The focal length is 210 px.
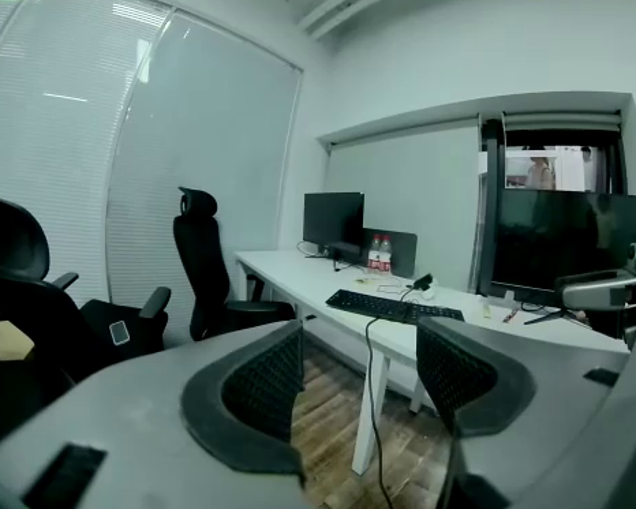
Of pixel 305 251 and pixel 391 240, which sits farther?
pixel 305 251

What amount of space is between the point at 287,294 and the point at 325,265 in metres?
0.424

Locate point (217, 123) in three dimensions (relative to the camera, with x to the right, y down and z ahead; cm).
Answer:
(-68.9, -81.8, 114.5)

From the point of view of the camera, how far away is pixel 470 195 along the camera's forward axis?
888mm

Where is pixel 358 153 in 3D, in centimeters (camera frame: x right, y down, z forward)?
(30.2, -79.4, 146.9)

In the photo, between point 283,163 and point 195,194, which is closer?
point 195,194

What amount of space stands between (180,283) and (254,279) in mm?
472

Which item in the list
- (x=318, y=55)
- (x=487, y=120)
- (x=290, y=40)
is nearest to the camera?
(x=487, y=120)

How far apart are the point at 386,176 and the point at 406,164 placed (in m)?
0.162

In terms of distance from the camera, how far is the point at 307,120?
1.540 metres

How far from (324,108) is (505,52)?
1.459 meters

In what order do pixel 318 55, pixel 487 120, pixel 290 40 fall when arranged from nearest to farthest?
pixel 487 120, pixel 290 40, pixel 318 55

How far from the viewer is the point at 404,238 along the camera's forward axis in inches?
39.79

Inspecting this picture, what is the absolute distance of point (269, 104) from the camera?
132.1 cm

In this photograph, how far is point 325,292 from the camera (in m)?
0.803

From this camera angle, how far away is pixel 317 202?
4.504 feet

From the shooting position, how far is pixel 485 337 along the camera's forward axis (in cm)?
5.8

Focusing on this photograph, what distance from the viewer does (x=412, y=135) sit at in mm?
1111

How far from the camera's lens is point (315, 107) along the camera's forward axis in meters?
1.551

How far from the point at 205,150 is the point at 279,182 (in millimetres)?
580

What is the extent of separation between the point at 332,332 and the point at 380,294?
93.2 cm

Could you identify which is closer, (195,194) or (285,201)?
(195,194)

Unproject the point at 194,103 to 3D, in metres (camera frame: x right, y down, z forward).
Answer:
(-0.817, -0.895, 1.014)
